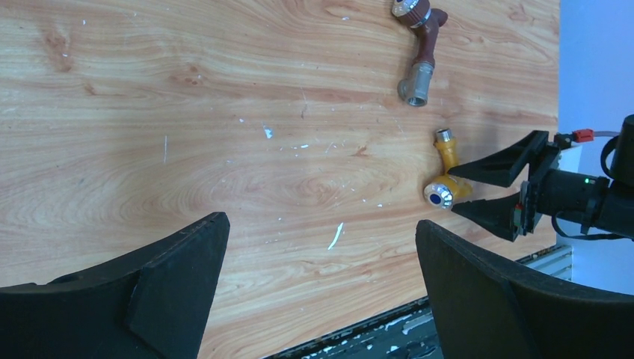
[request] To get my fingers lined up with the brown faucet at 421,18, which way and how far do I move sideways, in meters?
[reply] right 0.111 m
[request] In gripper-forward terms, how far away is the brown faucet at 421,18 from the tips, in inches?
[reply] 12.3 in
